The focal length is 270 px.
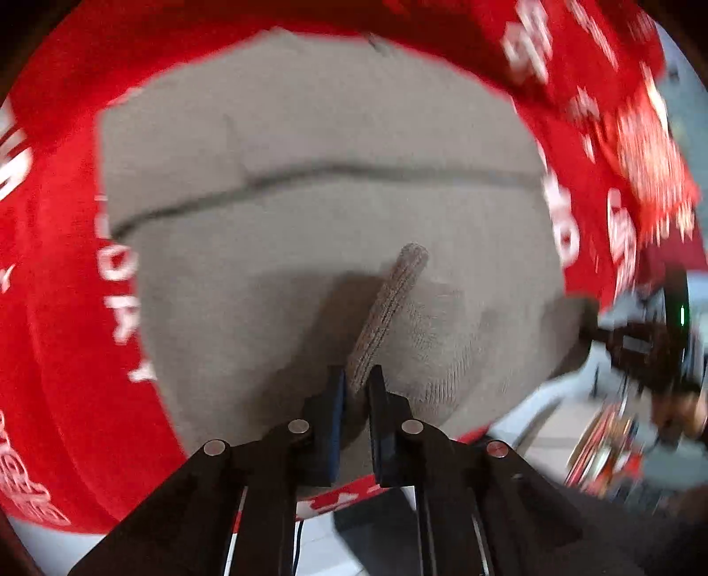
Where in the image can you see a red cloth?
[67,310]

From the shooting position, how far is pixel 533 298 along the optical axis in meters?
0.261

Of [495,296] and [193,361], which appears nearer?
[193,361]

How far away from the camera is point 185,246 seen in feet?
0.533

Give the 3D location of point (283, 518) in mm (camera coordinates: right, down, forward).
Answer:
(-16, 49, 46)

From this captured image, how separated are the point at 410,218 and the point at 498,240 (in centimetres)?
10.4

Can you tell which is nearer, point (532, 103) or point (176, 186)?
point (176, 186)

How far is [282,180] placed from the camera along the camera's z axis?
186mm

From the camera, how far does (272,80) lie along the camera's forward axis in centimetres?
19.5

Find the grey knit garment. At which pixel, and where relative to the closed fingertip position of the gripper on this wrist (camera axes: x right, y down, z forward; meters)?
(310, 213), offset (-0.033, -0.100, 0.064)

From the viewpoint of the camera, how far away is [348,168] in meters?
0.203

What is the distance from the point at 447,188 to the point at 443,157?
32mm

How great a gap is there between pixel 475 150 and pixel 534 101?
1.309 ft

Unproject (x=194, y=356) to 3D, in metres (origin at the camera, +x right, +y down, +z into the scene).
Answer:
(-0.111, 0.038, 0.164)

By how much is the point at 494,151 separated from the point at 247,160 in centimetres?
26.9

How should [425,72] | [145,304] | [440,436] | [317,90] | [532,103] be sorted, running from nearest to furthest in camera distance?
[440,436] < [145,304] < [317,90] < [425,72] < [532,103]

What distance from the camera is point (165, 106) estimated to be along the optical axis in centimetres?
16.1

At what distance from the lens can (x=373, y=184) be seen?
0.696ft

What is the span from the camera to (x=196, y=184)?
0.530 feet
